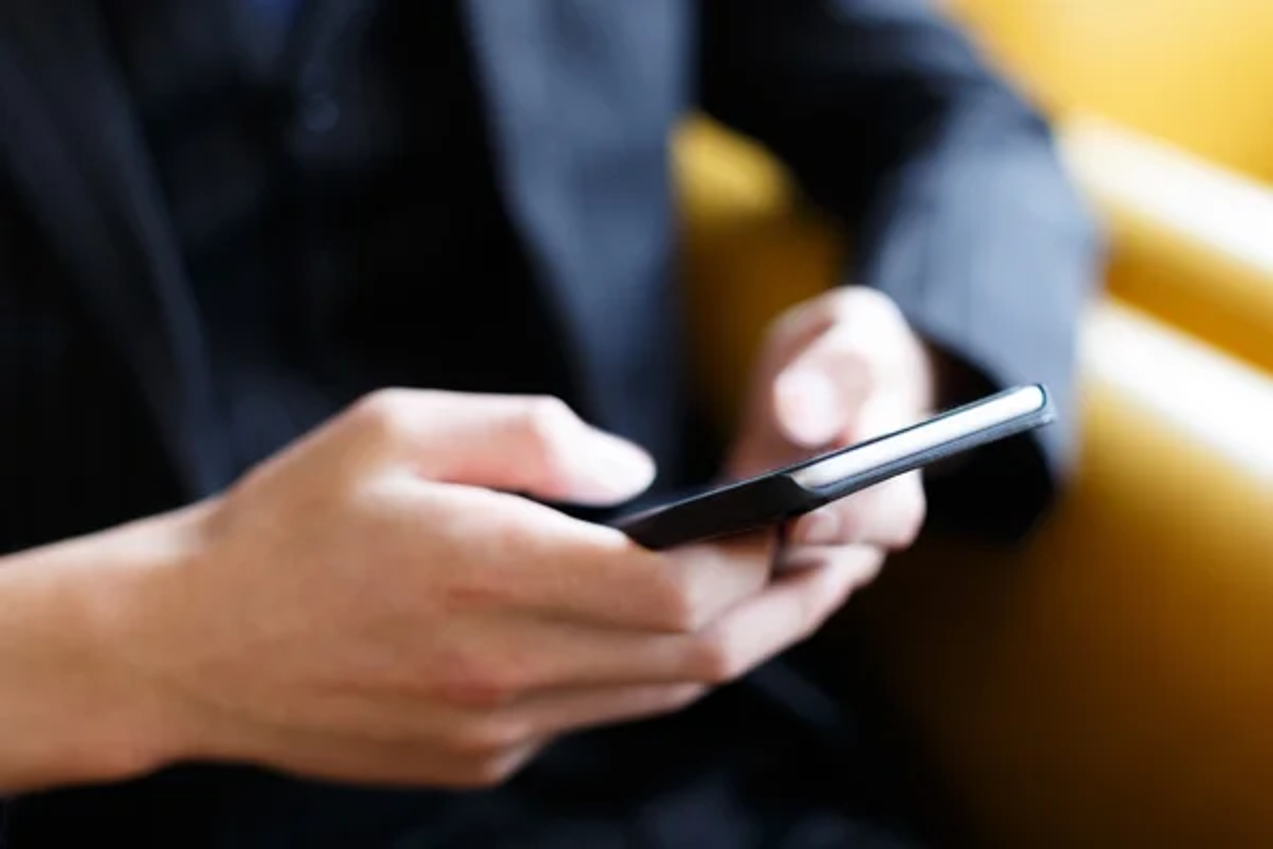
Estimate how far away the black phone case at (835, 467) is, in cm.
37.0
